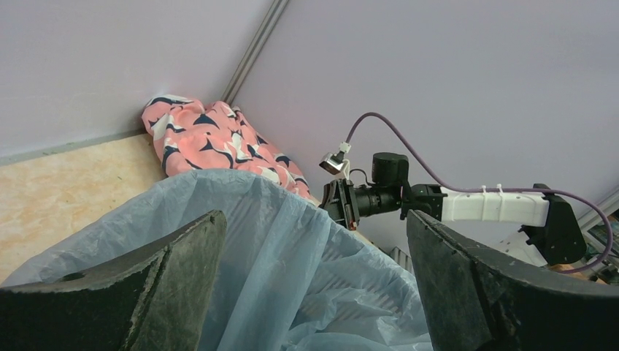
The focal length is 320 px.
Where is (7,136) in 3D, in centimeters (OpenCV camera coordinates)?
(-48.0, -6.1, 48.8)

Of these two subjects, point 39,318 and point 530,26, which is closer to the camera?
point 39,318

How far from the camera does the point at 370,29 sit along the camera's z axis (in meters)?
0.851

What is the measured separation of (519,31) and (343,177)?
0.574 metres

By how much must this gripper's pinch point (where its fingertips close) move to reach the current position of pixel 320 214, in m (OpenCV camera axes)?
(0.005, 0.016, 0.138)

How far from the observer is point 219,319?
0.296 metres

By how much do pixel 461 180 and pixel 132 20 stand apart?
86.9 cm

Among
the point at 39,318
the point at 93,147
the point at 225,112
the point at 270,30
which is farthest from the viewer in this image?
the point at 270,30

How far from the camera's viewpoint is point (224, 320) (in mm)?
295

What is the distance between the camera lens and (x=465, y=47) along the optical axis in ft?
2.609

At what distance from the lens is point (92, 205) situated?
0.505 meters

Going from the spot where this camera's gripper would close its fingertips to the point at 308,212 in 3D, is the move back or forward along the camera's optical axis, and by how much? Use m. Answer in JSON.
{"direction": "forward", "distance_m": 0.138}

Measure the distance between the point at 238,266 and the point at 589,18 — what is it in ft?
2.995

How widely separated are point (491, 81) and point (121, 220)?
2.899 ft

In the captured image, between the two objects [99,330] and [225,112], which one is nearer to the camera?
[99,330]

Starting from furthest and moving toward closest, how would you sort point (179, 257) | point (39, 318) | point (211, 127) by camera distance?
point (211, 127)
point (179, 257)
point (39, 318)

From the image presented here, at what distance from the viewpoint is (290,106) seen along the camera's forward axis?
98.9 cm

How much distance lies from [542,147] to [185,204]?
90.7cm

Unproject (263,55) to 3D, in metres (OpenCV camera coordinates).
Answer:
(-0.155, -0.367, 0.961)

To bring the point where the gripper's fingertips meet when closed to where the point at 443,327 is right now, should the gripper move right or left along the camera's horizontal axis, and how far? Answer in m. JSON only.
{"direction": "right", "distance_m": 0.043}

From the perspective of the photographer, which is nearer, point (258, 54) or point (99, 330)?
point (99, 330)

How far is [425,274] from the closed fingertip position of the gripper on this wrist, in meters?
0.054

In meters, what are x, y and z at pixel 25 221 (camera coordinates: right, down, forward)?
(-0.395, 0.063, 0.427)

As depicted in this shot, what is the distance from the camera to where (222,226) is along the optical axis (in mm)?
147

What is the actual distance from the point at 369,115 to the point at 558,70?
0.466m

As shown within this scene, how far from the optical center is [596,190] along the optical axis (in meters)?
0.804

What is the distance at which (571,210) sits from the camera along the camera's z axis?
53.6 cm
